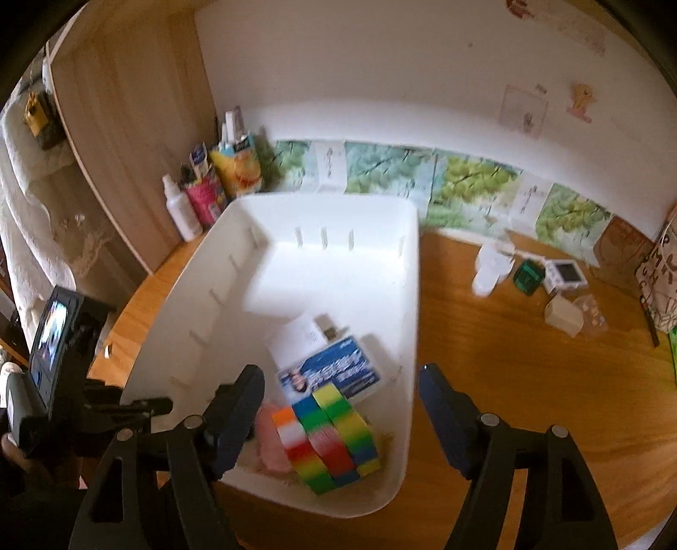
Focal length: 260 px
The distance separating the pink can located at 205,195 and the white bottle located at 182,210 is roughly 5.0 cm.
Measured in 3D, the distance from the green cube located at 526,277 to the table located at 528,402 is 16.5 cm.
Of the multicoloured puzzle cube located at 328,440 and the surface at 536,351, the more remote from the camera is the surface at 536,351.
